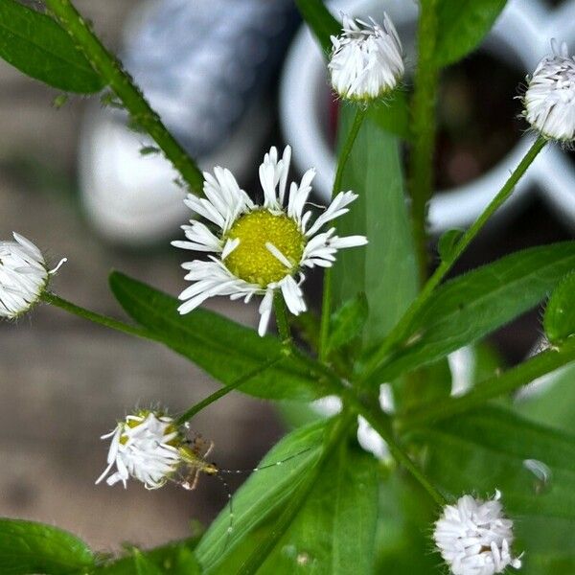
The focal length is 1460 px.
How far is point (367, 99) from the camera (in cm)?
15.8
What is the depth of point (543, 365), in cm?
15.7
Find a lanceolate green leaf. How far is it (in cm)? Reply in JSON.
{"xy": [379, 227], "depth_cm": 17.9}
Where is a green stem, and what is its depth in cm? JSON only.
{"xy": [335, 191], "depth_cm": 15.4}
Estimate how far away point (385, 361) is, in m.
0.17
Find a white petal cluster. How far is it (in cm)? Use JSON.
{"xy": [239, 205], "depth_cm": 16.0}
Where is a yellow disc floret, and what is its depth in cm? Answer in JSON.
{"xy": [257, 249], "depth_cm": 15.9}
